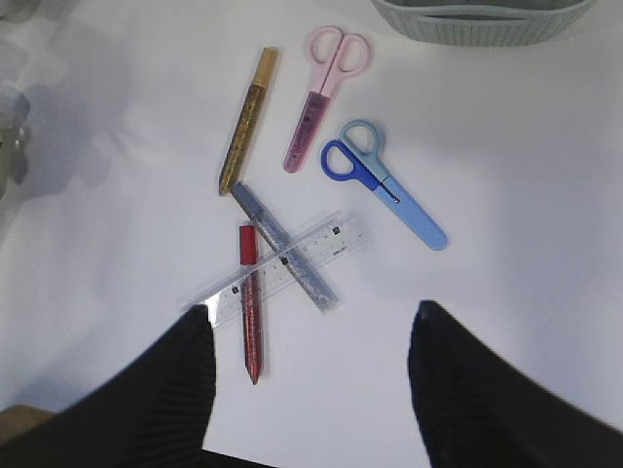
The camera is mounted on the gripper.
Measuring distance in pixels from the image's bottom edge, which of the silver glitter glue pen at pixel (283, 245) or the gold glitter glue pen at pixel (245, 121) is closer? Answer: the silver glitter glue pen
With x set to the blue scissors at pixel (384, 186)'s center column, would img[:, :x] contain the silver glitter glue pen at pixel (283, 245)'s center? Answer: yes
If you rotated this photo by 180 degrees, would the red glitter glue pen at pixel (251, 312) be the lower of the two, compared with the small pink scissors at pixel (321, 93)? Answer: no
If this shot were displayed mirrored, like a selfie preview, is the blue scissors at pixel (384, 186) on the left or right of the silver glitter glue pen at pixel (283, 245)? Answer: left
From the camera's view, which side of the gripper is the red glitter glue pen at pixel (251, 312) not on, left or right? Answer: right
